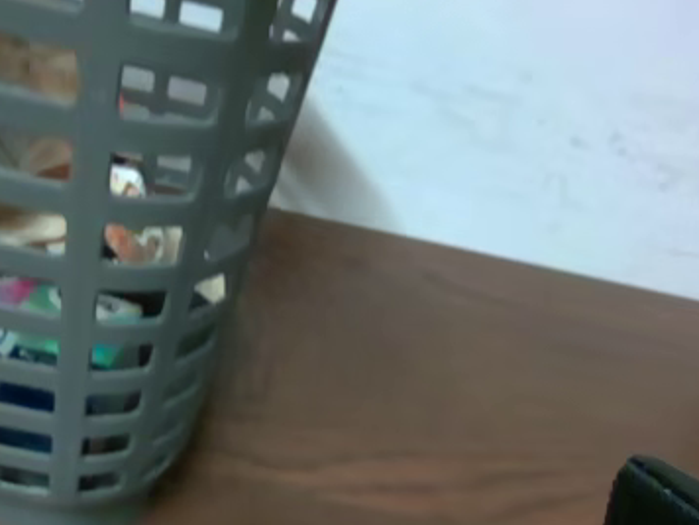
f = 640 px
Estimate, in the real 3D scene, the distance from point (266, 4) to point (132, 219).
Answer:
6.5 cm.
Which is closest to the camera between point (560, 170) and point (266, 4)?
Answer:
Point (266, 4).
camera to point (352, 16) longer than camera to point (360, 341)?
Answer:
Yes.
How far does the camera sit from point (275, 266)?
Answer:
53.0 cm.
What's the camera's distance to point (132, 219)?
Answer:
16.7 cm.
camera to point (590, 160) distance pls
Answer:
62.8 cm.
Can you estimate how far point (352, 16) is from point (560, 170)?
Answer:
24.4 cm.
